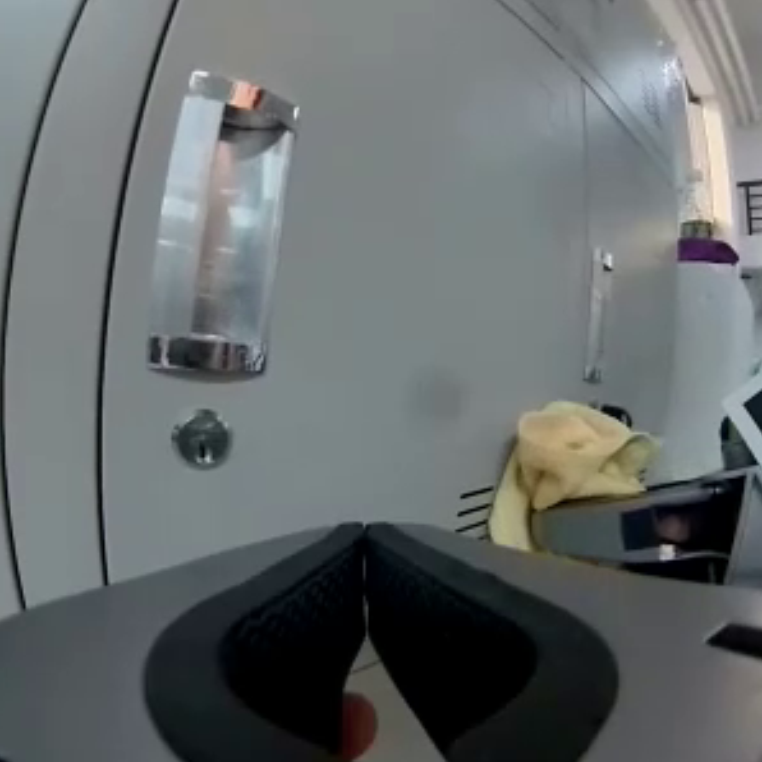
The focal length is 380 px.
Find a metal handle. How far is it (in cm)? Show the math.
Pixel: (236, 129)
Endpoints: (162, 218), (278, 233)
Span in pixels = sqrt((278 - 162)^2 + (233 - 218)^2) = 117 px
Real span ≈ 4.1 cm
Distance = focal length * real span / span in pixels = 380 * 4.1 / 117 = 13.3 cm
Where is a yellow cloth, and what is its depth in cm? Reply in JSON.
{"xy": [571, 443], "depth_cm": 19.4}
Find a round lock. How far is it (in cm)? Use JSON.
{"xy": [203, 438], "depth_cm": 12.9}
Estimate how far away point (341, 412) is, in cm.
15.9
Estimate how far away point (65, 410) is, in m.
0.104
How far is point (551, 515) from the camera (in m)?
0.186
